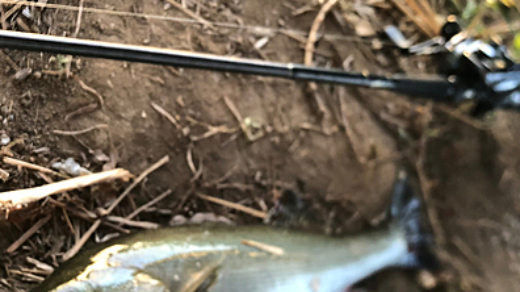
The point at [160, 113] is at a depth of 0.506 metres.
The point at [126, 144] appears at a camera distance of 0.486 metres.
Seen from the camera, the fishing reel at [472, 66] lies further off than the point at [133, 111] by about 0.077 metres.
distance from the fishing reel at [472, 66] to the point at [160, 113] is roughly 0.253 metres
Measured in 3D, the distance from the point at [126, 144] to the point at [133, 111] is 0.023 metres.
